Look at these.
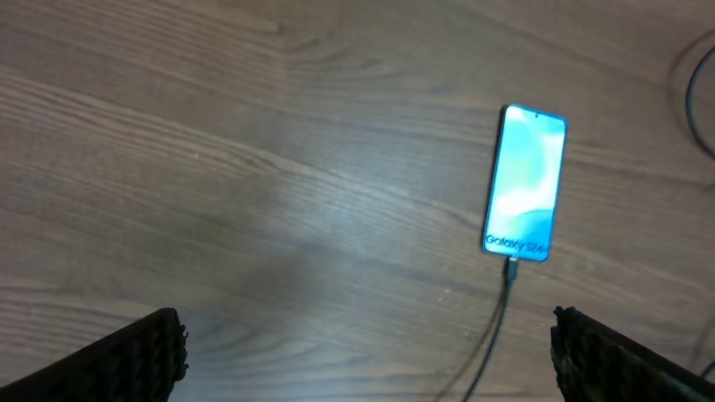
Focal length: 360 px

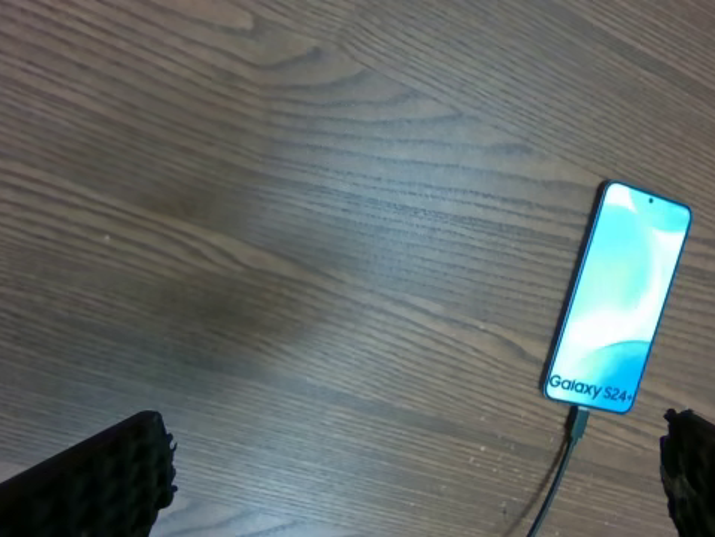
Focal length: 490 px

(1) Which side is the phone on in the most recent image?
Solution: Right
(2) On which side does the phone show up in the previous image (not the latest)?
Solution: Right
